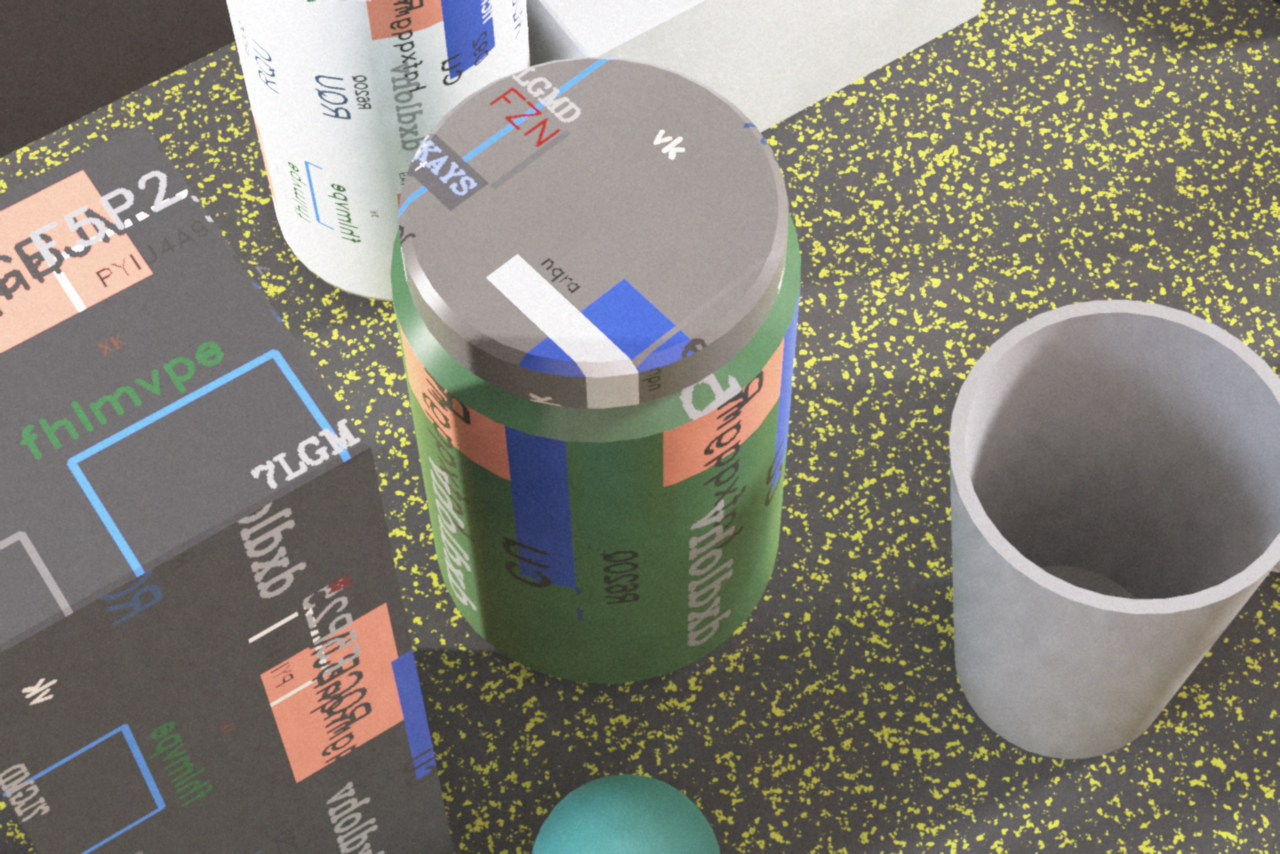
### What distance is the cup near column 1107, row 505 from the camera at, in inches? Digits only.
21.7

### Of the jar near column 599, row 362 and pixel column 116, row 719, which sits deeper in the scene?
jar near column 599, row 362

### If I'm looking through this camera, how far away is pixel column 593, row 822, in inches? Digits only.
19.9

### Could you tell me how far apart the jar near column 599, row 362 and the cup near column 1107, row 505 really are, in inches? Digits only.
6.0

